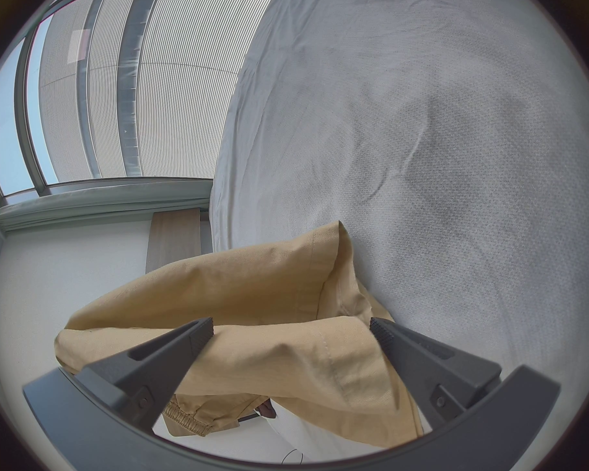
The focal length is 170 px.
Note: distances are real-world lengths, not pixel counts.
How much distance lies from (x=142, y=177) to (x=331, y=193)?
1453 mm

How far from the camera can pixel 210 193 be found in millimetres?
1187

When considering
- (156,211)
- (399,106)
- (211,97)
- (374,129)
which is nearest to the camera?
(399,106)

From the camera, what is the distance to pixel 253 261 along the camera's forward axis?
129mm

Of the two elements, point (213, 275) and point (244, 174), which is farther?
point (244, 174)

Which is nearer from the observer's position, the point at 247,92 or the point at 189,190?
the point at 247,92

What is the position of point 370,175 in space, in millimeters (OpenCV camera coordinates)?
(61, -48, 125)

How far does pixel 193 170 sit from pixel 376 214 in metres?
1.348

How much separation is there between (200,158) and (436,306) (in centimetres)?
136.0

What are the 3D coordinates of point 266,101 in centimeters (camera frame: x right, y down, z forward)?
(-5.8, -28.2, 29.3)

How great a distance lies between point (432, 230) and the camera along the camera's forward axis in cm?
8.8

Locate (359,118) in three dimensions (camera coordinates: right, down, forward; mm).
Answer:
(57, -102, 124)

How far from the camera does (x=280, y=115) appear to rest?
0.242 meters

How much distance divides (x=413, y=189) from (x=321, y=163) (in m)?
0.101

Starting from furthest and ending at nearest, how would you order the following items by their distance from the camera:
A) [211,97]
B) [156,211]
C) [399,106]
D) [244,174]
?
[156,211], [211,97], [244,174], [399,106]

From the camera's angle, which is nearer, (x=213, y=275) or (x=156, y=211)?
(x=213, y=275)

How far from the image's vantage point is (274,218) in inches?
10.84

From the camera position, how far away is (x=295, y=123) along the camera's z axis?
20.9 centimetres

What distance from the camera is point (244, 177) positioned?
0.408 meters

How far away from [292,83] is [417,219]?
267 mm

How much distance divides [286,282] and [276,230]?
150mm

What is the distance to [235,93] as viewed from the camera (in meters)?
0.590

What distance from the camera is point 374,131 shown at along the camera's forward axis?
11.4 cm
